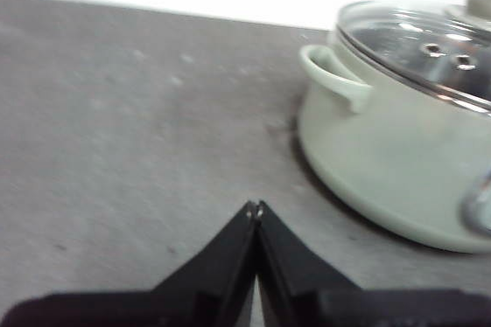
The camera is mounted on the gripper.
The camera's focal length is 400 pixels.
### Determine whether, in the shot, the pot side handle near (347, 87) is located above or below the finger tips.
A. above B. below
A. above

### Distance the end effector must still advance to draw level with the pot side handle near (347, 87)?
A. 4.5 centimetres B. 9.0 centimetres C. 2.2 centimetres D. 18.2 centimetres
D. 18.2 centimetres

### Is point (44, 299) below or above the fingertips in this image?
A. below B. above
A. below

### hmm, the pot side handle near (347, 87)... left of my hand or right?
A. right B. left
A. right

